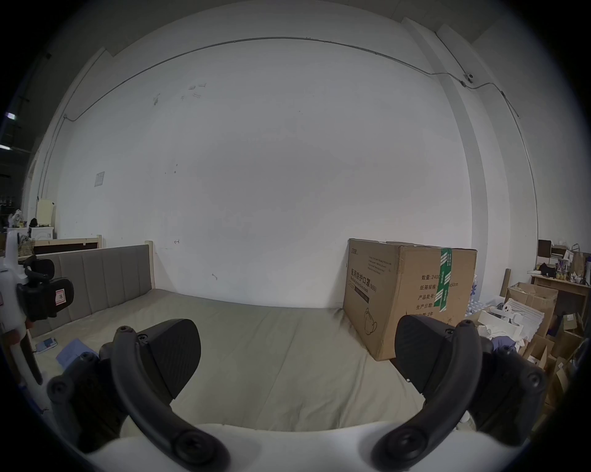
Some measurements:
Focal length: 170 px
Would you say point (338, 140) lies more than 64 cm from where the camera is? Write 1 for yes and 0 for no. 1
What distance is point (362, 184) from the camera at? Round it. About 116 cm
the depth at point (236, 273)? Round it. About 115 cm
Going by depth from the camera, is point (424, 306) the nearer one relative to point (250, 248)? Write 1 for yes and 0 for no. 1
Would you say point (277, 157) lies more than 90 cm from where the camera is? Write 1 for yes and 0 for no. 1
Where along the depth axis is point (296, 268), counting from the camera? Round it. About 117 cm
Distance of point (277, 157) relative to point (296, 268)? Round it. About 78 cm
